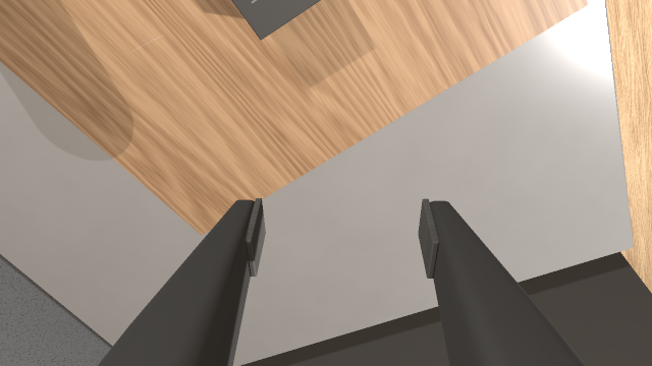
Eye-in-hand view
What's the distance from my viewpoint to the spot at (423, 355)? It's roughly 24.7 in from the lens.
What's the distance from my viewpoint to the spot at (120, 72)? It's roughly 15.6 in from the lens.
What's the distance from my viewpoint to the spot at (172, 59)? It's roughly 15.4 in from the lens.
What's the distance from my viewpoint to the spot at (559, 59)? It's roughly 15.5 in from the lens.
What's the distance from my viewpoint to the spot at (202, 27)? It's roughly 14.8 in from the lens.
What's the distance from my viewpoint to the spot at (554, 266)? It's roughly 21.3 in from the lens.
